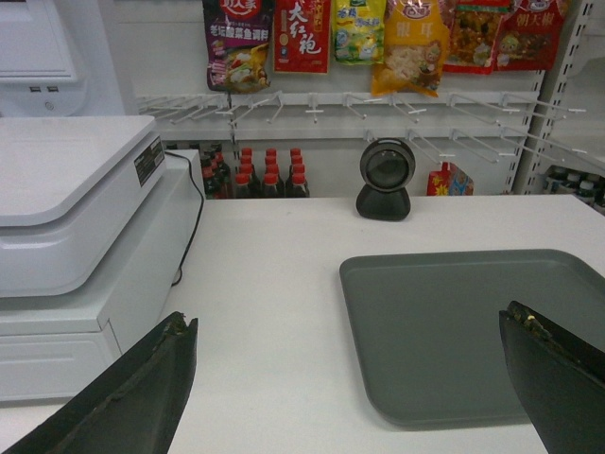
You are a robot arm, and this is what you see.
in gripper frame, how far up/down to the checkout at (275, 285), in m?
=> 0.247 m down
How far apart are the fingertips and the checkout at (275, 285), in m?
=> ~0.415 m
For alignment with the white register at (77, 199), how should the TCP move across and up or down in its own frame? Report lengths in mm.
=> 192 mm left, 59 mm down
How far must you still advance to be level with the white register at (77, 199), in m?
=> ~0.200 m
